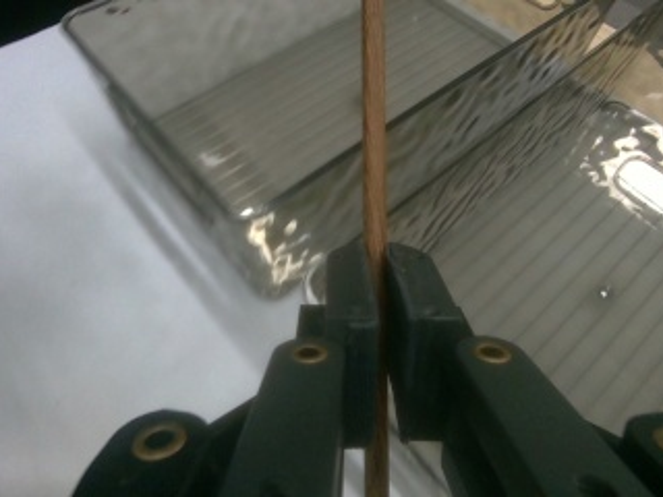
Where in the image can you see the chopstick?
[376,125]

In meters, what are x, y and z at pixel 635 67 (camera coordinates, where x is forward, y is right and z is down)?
(0.266, 0.181, -0.108)

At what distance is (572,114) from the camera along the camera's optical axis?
0.251 meters

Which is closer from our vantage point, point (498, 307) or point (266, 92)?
point (498, 307)

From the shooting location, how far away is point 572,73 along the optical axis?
0.198 metres

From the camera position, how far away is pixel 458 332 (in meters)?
0.075

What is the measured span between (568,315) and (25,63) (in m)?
0.375

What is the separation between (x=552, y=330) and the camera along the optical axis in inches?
8.36

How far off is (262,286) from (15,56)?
0.261 m

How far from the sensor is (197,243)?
23.8 centimetres

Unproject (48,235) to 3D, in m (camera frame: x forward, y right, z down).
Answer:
(0.241, -0.152, -0.007)

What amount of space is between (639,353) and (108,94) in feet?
0.929

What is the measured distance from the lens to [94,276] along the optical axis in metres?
0.229

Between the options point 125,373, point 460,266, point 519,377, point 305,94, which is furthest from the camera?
point 305,94

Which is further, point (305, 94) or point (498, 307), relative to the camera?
point (305, 94)

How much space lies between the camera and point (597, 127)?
27.8 centimetres

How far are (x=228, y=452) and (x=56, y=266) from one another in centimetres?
21.2

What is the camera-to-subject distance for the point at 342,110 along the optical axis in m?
0.283
